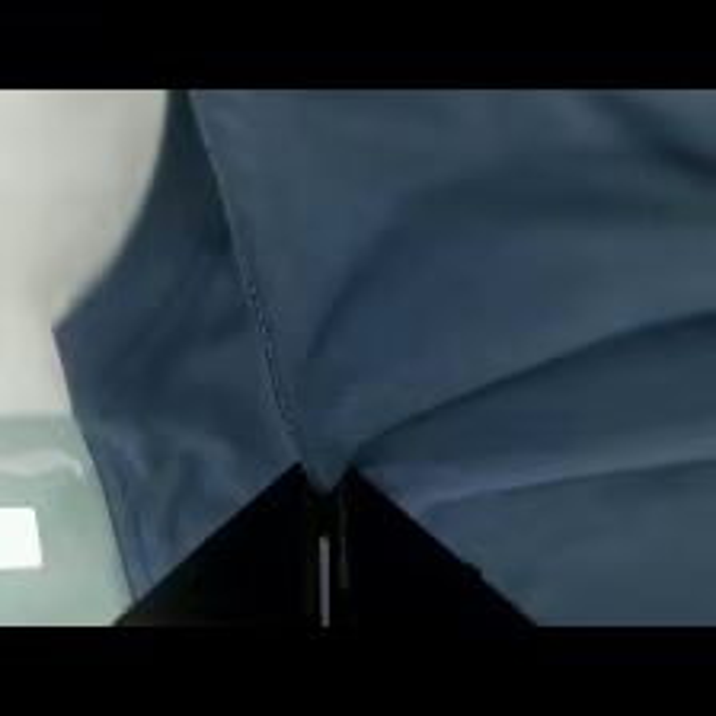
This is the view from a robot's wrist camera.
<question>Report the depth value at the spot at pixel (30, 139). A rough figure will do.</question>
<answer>9 in</answer>
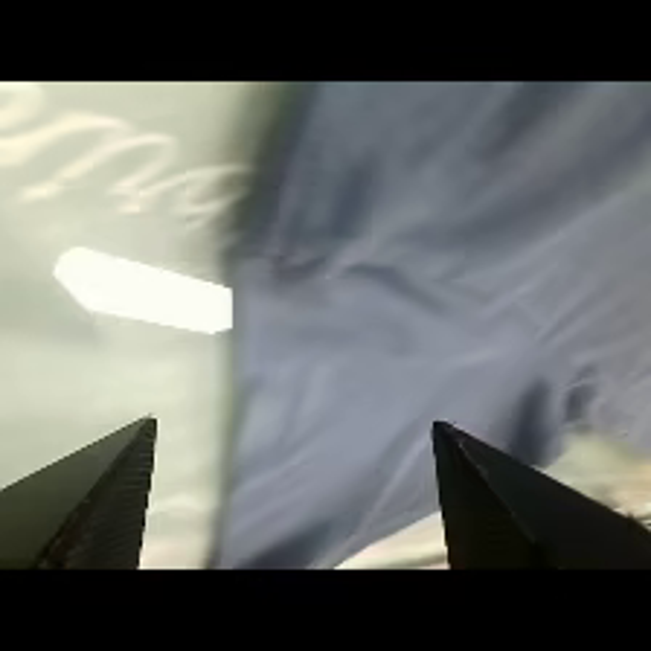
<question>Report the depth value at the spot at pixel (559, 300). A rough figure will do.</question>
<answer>11 in</answer>
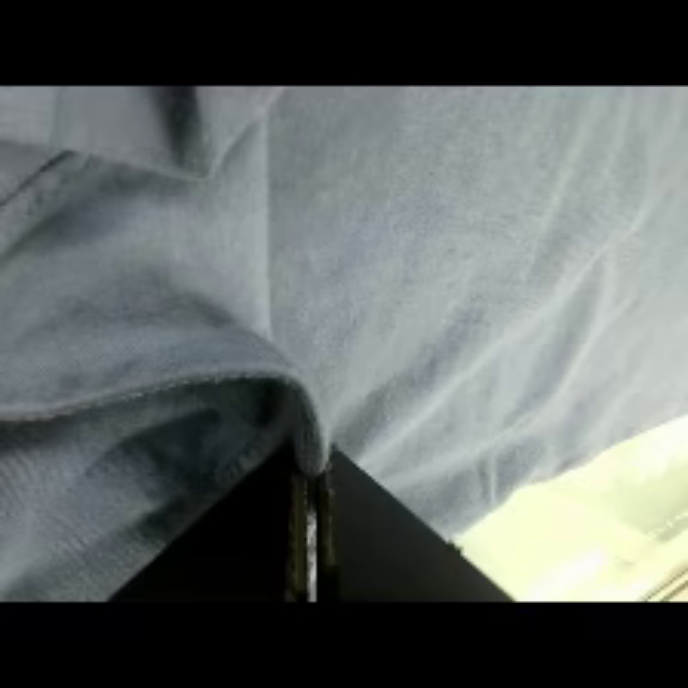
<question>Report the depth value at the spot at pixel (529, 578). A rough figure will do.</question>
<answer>14 in</answer>
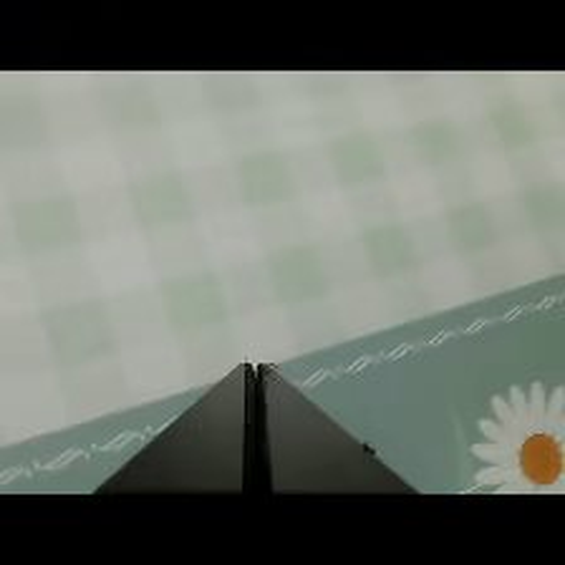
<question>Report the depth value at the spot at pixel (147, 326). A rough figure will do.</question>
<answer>15 in</answer>
